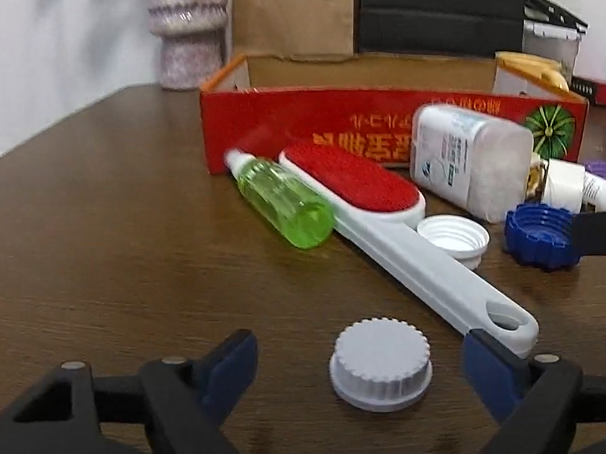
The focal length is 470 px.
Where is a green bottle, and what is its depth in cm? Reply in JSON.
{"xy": [299, 214], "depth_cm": 26.1}
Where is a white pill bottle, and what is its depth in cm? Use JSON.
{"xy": [472, 157], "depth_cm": 29.6}
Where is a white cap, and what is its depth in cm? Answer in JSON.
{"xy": [379, 368], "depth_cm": 17.0}
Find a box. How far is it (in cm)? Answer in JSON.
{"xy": [261, 105], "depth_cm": 34.3}
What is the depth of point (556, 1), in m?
0.729
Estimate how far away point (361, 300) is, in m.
0.231
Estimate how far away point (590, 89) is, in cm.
71.6
